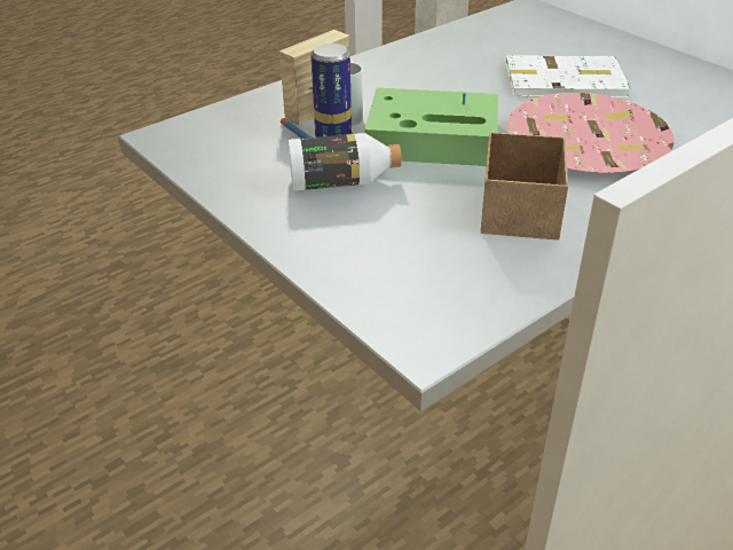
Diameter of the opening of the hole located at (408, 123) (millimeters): 25mm
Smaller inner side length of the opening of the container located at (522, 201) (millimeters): 90mm
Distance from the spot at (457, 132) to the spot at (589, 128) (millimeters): 223mm
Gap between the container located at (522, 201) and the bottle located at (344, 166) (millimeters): 110mm
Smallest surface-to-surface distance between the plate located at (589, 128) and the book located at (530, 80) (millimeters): 20mm
